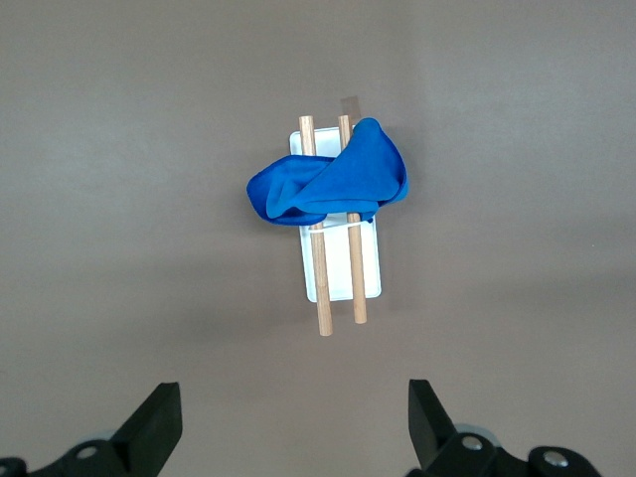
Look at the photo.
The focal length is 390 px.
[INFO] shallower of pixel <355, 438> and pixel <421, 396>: pixel <421, 396>
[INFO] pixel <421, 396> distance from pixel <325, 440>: 52.7 cm
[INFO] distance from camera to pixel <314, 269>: 42.3 cm
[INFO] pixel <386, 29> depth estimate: 50.4 cm
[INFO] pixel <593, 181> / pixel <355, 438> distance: 50.5 cm
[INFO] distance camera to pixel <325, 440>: 59.5 cm
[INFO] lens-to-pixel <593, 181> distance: 51.7 cm
